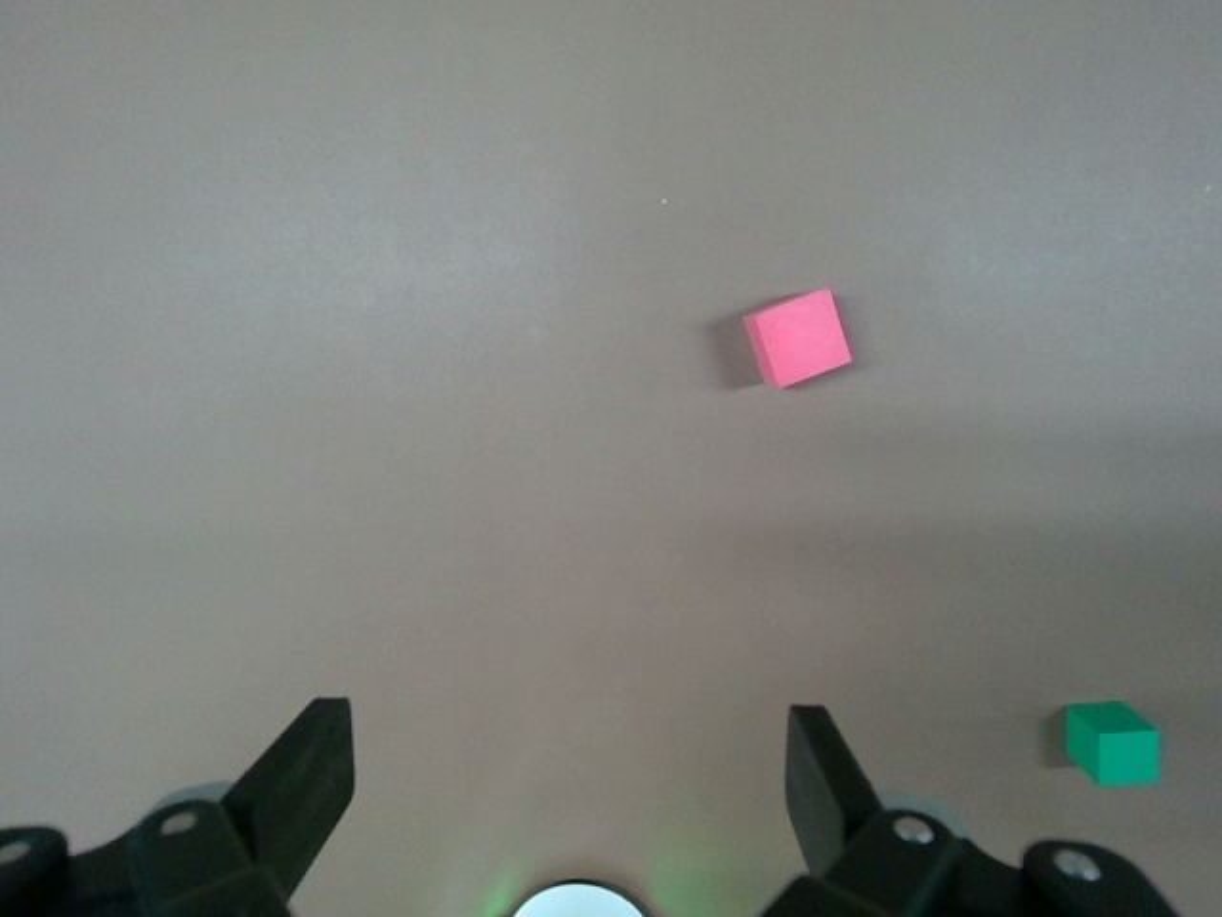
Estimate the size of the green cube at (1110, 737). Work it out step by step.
Actual size: about 7.2 cm
Edge pixels: (1110, 702), (1110, 786)
Apparent size = 786 - 702 = 84 px
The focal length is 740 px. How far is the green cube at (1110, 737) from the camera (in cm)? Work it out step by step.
Depth = focal length * actual size / apparent size = 740 * 7.2 / 84 = 63.4 cm
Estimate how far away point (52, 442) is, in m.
0.652
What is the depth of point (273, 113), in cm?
59.9
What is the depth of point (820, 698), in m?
0.674
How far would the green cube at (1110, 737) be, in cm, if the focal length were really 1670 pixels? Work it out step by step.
Depth = focal length * actual size / apparent size = 1670 * 7.2 / 84 = 143.1 cm
